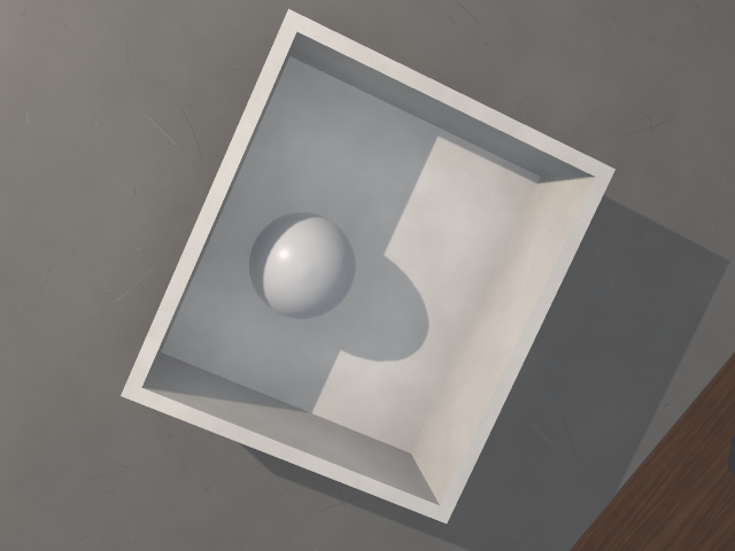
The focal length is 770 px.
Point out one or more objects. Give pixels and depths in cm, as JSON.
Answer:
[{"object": "ball", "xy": [302, 265], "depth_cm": 37.8}, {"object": "bin", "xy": [420, 297], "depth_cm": 44.7}]

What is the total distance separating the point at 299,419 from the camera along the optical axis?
0.423m

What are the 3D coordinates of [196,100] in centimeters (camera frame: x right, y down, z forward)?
(-9.4, -9.6, 41.7)

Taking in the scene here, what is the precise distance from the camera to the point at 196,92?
41.7cm

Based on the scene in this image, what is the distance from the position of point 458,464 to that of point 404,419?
0.074 m

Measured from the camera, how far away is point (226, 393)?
410 mm

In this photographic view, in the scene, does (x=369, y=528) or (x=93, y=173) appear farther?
(x=369, y=528)

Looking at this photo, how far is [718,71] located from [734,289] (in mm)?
132

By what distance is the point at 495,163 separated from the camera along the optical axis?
443mm

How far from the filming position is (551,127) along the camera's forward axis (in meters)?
0.448

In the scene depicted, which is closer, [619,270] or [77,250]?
[77,250]

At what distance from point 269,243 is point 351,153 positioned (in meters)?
0.081

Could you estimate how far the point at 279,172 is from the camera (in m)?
0.426

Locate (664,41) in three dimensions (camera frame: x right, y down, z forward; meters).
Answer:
(0.172, -0.136, 0.451)

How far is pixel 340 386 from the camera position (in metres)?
0.447

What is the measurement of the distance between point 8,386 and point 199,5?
236 millimetres

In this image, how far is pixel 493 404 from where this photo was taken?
0.384 metres
